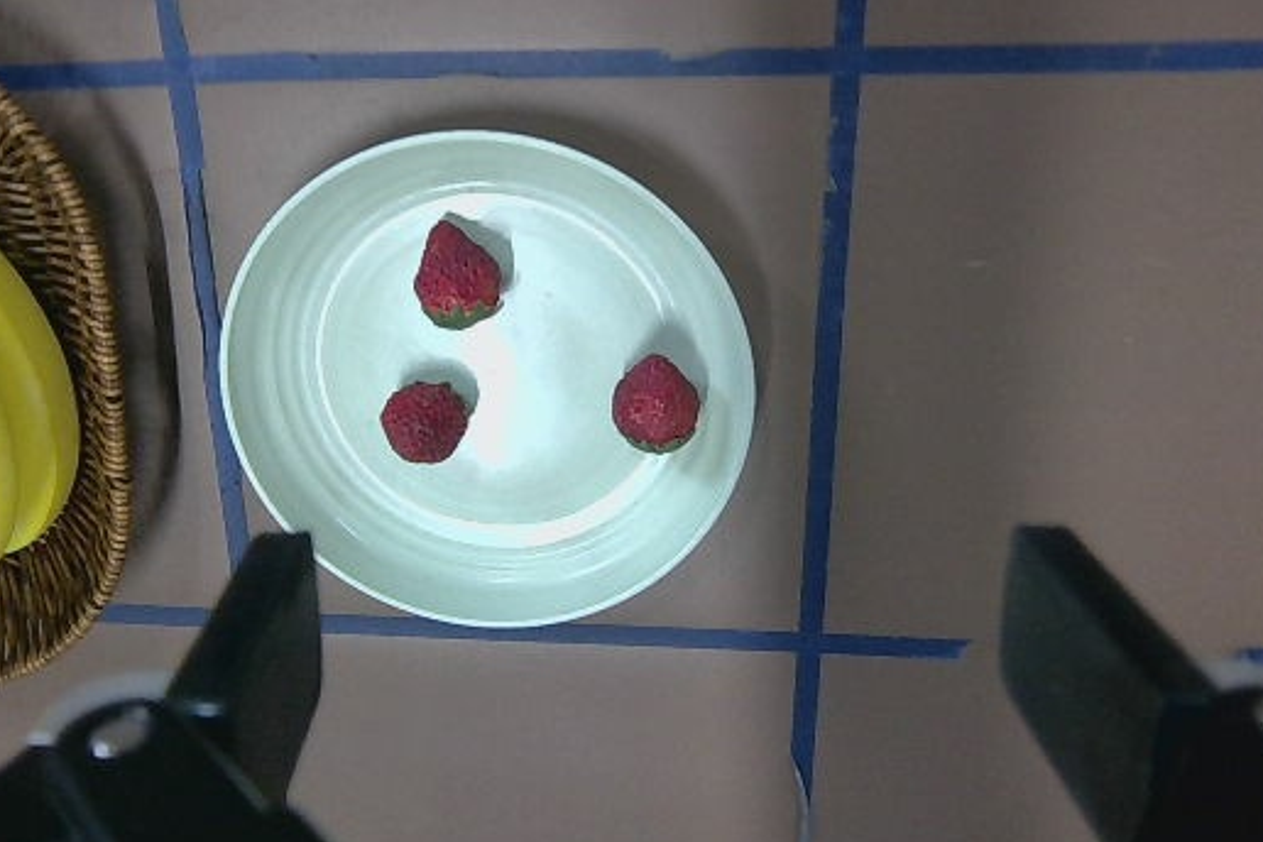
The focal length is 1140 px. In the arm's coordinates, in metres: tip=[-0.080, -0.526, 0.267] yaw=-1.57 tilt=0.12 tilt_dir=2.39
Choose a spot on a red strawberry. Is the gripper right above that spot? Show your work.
Red strawberry: at (657, 402)
Going straight down, the gripper lands at: (684, 177)
Offset right in the image ~ -0.008 m
Offset up in the image ~ -0.075 m
Image right, in the arm's axes = (cos(yaw), sin(yaw)) = (cos(-1.57), sin(-1.57)) = (0.001, -1.000)
Image up, in the arm's axes = (-sin(yaw), cos(yaw)) = (1.000, 0.001)
Move = offset right * image right + offset up * image up = -0.008 * (0.001, -1.000) + (-0.075) * (1.000, 0.001) = (-0.075, 0.008) m
Target = tip + move = (-0.080, -0.526) + (-0.075, 0.008) = (-0.155, -0.518) m
Distance to move = sqrt((-0.075)**2 + 0.008**2) = 0.075 m
Lined up (within 0.02 m)? 0.075 >= 0.02, so no
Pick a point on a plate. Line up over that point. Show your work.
Plate: at (547, 520)
Going straight down, the gripper lands at: (684, 177)
Offset right in the image ~ -0.052 m
Offset up in the image ~ -0.136 m
Image right, in the arm's axes = (cos(yaw), sin(yaw)) = (cos(-1.57), sin(-1.57)) = (0.001, -1.000)
Image up, in the arm's axes = (-sin(yaw), cos(yaw)) = (1.000, 0.001)
Move = offset right * image right + offset up * image up = -0.052 * (0.001, -1.000) + (-0.136) * (1.000, 0.001) = (-0.136, 0.052) m
Target = tip + move = (-0.080, -0.526) + (-0.136, 0.052) = (-0.216, -0.474) m
Distance to move = sqrt((-0.136)**2 + 0.052**2) = 0.146 m
Lined up to begin with (within 0.02 m)? 0.146 >= 0.02, so no
